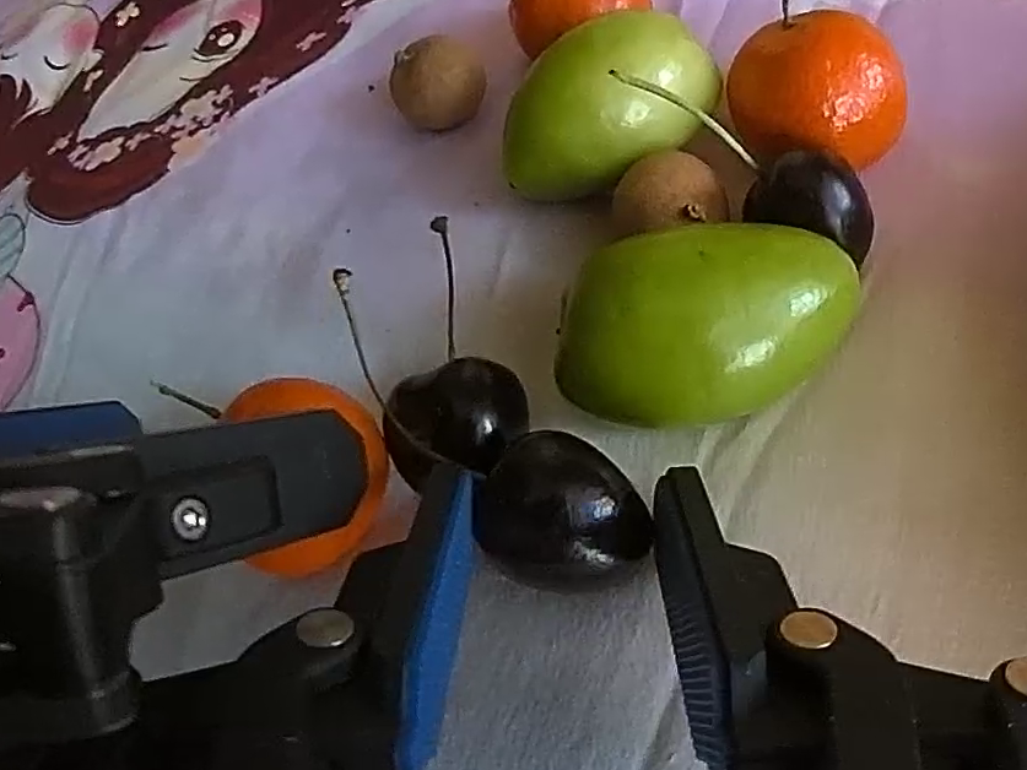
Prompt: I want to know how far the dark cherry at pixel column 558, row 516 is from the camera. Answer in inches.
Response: roughly 4.4 inches

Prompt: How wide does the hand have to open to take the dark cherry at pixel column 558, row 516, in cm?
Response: roughly 2.7 centimetres

